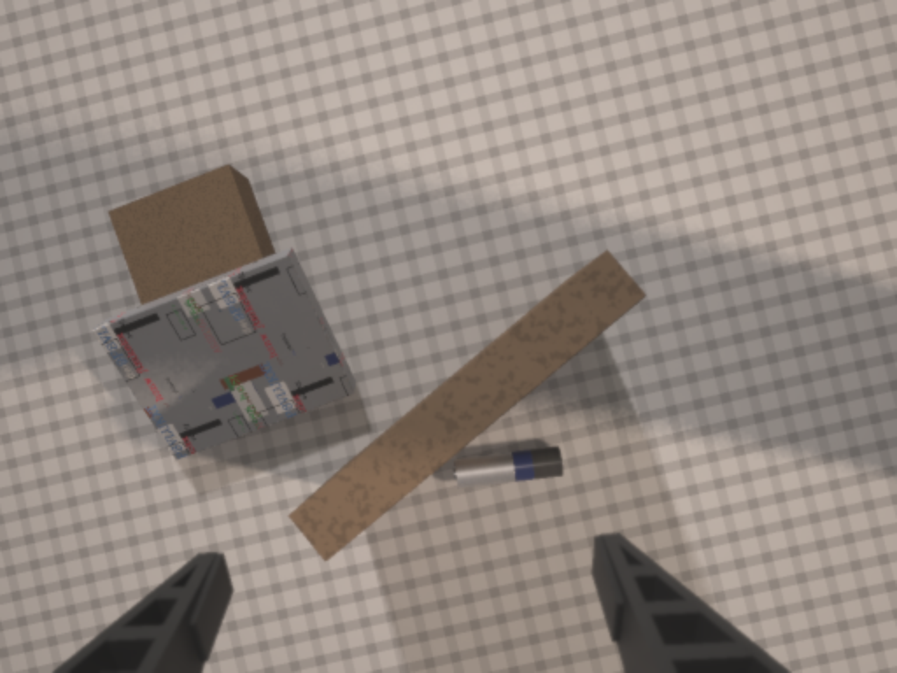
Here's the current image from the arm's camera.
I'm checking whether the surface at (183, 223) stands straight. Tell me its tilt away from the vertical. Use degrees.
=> approximately 90 deg
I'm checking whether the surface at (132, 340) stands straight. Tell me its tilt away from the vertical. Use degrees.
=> approximately 66 deg
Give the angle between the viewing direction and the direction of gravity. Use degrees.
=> approximately 3 deg
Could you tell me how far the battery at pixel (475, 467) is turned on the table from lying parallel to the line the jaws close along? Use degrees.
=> approximately 5 deg
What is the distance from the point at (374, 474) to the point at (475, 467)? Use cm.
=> approximately 9 centimetres
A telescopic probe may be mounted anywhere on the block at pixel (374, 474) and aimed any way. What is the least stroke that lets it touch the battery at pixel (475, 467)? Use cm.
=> approximately 1 centimetre
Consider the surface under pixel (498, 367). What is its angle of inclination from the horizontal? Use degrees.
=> approximately 0 deg
